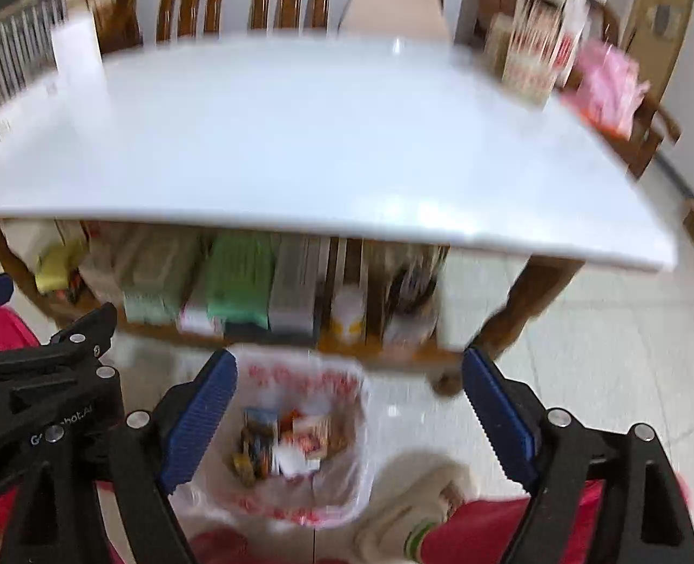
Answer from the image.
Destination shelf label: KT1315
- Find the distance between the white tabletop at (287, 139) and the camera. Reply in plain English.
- 23.5 cm.
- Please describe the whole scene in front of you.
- A glossy table stands on a pale tiled floor, with boxes and other items stored on a shelf underneath. Below it is a bin with a plastic liner and some rubbish inside, next to a person's foot in a light-coloured shoe. Wooden chairs are around the far side, and my two gripper fingers reach in from the bottom of the view.
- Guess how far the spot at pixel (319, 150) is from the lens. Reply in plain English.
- Roughly 22.7 cm from the viewpoint.
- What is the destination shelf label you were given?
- The destination shelf label is KT1315.
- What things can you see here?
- I can see a table with boxes on a shelf beneath it, a lined trash bin, wooden chairs, a pink bag, a shoe and my gripper's fingers.
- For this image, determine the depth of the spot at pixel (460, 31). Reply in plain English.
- Its depth is about 107.2 cm.
